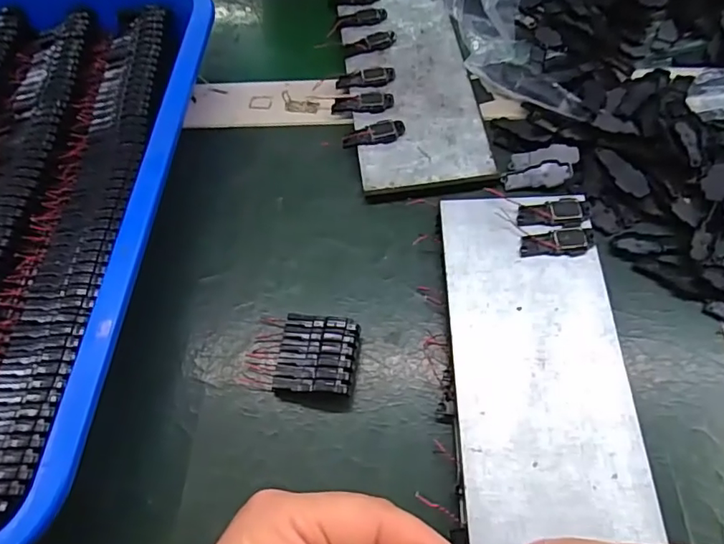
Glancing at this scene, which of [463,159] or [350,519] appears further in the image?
[463,159]

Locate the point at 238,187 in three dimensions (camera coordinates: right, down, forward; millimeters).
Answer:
(-77, -53, 333)

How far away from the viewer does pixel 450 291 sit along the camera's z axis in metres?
0.272

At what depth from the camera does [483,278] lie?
0.275m

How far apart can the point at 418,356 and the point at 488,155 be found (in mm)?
131

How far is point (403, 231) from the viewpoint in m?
0.309

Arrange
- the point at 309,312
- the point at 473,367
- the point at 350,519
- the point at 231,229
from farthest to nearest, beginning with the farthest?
the point at 231,229 → the point at 309,312 → the point at 473,367 → the point at 350,519

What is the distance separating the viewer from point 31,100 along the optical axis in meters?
0.334

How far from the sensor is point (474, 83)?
0.354m

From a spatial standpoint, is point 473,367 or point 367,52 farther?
point 367,52

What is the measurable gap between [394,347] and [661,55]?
0.275 m

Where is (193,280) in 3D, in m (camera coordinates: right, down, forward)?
(-0.094, 0.005, 0.298)

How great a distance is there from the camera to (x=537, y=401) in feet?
0.801

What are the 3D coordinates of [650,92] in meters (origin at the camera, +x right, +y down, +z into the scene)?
(0.179, -0.111, 0.330)

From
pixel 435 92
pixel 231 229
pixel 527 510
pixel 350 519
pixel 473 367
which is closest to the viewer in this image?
pixel 350 519

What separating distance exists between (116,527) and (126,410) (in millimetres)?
52

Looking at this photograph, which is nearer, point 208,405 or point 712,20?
point 208,405

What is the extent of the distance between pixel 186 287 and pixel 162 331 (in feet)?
0.092

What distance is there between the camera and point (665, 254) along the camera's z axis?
290 mm

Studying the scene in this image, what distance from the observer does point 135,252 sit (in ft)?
0.857

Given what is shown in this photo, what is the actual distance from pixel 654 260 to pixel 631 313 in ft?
0.118

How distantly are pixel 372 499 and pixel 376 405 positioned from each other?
0.252ft

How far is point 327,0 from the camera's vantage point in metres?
0.405
